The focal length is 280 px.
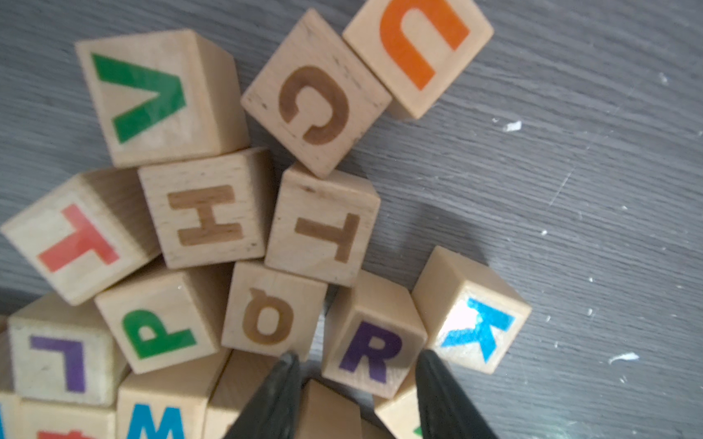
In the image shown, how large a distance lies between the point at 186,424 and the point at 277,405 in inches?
2.09

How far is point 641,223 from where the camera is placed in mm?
122

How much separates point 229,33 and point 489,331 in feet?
0.423

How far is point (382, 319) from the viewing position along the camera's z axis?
9.1cm

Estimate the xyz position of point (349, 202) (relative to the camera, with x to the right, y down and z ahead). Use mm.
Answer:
(0, -5, 80)

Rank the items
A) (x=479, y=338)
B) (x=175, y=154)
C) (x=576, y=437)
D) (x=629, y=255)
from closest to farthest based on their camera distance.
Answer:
(x=175, y=154), (x=479, y=338), (x=629, y=255), (x=576, y=437)

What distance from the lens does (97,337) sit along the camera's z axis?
0.285 ft

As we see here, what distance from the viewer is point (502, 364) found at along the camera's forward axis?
13.8cm

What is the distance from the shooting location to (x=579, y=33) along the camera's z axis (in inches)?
3.91

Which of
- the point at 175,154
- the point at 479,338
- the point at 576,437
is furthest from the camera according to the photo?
the point at 576,437

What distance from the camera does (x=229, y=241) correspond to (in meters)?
0.079

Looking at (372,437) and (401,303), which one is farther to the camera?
(372,437)

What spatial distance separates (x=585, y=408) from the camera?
5.92 inches

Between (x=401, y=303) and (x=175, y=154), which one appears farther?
(x=401, y=303)

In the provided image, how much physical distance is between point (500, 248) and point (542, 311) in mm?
40

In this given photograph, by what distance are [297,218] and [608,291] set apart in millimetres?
149

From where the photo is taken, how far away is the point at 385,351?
0.093 m

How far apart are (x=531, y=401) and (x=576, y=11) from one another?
167 mm

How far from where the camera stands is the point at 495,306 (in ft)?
0.308

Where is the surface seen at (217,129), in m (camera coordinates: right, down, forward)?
(-0.035, -0.022, 0.072)

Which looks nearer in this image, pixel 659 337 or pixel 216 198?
pixel 216 198

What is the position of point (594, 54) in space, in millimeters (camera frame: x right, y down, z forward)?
(90, -58, 102)
